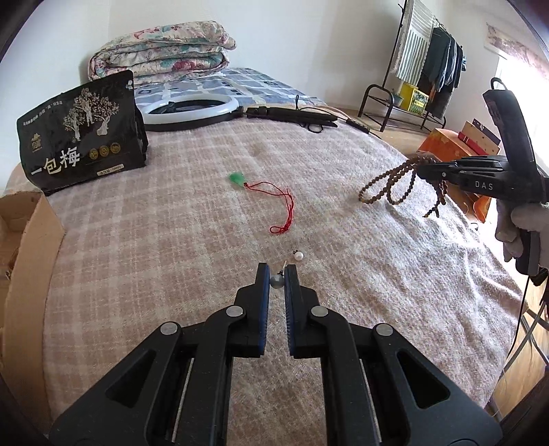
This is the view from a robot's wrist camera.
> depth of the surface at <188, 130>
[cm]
35.9 cm.
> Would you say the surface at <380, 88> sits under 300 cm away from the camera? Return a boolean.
True
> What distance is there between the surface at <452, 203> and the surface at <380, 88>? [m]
1.701 m.
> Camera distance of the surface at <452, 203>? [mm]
325 mm.
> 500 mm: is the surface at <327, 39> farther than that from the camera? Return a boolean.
True
